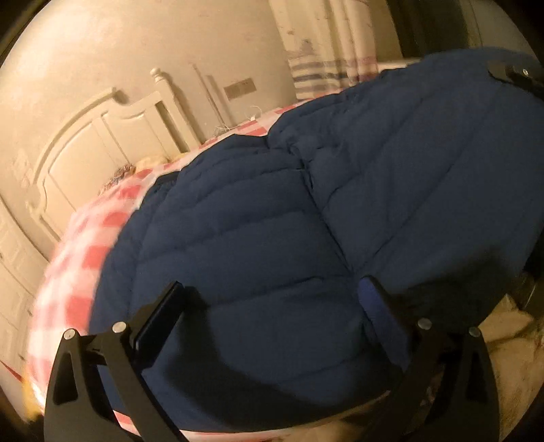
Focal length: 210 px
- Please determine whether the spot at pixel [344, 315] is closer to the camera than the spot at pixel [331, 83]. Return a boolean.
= True
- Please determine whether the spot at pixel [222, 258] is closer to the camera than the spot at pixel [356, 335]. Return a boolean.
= False
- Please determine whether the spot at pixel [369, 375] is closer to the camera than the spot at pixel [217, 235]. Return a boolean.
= True
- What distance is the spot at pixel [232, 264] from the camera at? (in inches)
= 4.6
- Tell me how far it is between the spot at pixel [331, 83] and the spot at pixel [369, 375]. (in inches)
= 41.7
